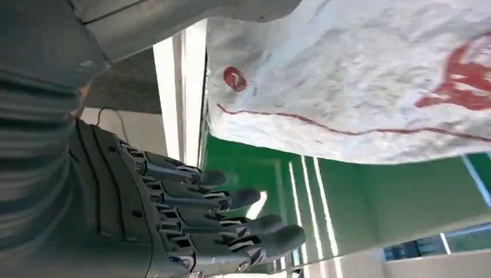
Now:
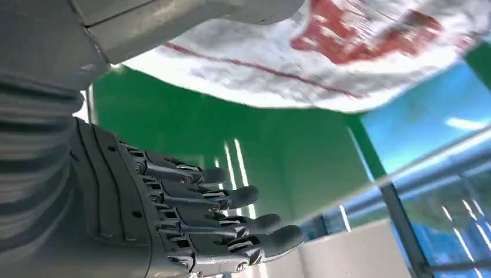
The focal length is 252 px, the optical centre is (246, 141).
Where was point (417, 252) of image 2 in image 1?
out of view
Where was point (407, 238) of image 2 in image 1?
out of view
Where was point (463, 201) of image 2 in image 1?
out of view
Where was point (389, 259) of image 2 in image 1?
out of view
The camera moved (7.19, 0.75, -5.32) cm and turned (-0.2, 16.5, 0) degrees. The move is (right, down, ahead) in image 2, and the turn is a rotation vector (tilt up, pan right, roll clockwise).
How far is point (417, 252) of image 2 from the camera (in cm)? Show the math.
Same point in image 1: out of view, so can't triangulate
Estimated depth ≈ 260.0 cm
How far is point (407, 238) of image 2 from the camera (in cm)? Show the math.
Same point in image 1: out of view, so can't triangulate
Estimated depth ≈ 268.8 cm
